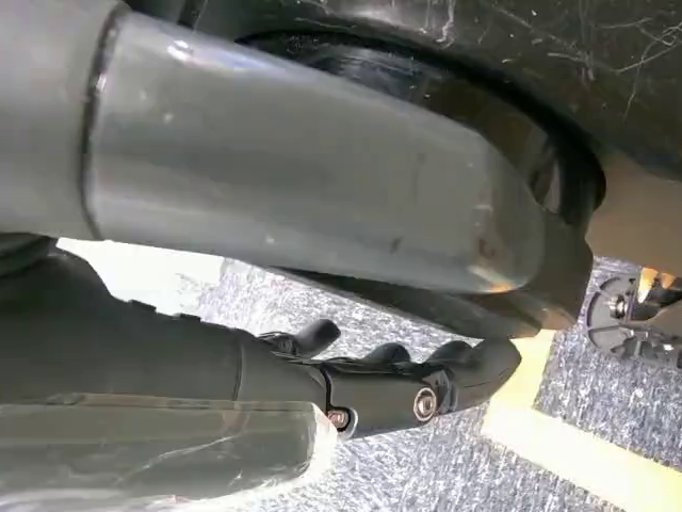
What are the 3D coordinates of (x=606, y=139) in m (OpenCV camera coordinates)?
(0.068, -0.030, 0.113)

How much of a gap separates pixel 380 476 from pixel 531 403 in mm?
388

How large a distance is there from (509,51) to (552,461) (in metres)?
0.876

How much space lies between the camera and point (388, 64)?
0.108 m

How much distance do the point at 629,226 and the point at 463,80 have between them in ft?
0.341

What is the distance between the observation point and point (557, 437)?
79.9 cm

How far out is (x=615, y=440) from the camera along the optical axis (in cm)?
74.0

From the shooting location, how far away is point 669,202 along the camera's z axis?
0.135 meters

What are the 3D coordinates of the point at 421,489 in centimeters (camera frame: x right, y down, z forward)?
(16.9, 48.8, 94.6)

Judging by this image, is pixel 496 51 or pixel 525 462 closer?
pixel 496 51

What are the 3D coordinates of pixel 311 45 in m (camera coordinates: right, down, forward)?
(-0.007, -0.051, 0.112)

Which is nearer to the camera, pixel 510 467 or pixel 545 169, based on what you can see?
pixel 545 169

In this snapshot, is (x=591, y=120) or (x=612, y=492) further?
(x=612, y=492)

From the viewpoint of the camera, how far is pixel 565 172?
12.1 cm

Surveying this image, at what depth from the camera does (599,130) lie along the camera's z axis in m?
0.111

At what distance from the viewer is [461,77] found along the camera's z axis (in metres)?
0.107

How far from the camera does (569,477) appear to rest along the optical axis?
0.764 meters

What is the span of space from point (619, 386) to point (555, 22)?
837 millimetres

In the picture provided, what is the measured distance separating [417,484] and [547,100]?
100.3 cm

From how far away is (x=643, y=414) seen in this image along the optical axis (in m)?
0.721
